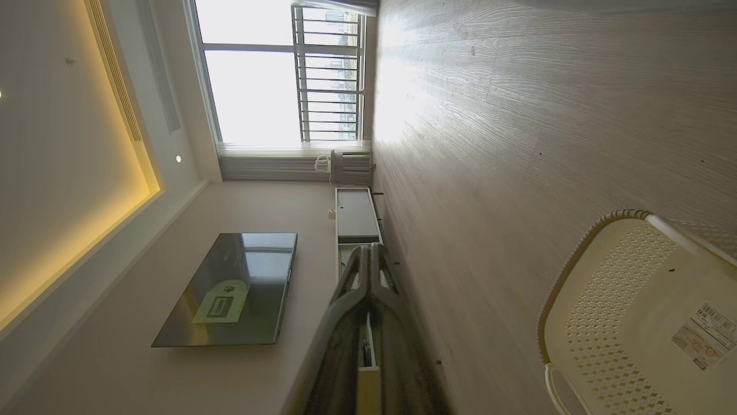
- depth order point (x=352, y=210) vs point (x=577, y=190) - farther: Point (x=352, y=210)
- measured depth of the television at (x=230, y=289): 6 feet
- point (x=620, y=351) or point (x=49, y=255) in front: Point (x=620, y=351)
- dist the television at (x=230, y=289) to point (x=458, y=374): 5 feet
